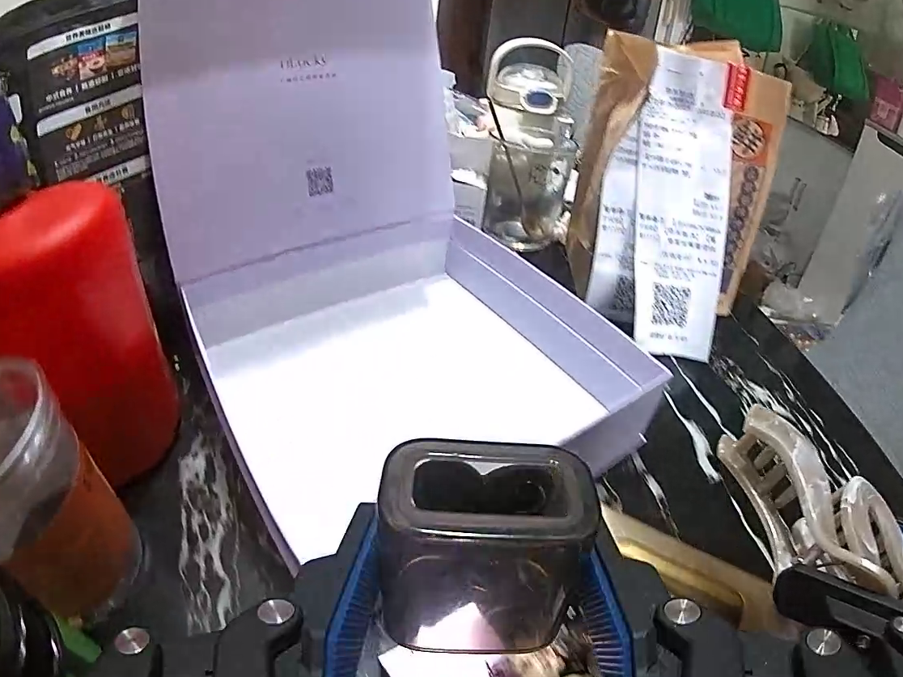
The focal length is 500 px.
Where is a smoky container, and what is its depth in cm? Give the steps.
Position in the image: (484, 553)
Opposite edges: (377, 544), (589, 551)
Size in the image = sqrt((589 - 377)**2 + (551 - 544)**2) = 212 px
Real size ~ 4.1 cm
Distance from the camera = focal length * real size / size in the image = 500 * 4.1 / 212 = 9.7 cm
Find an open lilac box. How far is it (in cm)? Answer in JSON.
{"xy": [395, 359], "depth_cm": 33.1}
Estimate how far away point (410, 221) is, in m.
0.363
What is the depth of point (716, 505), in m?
0.275
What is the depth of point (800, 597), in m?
0.120
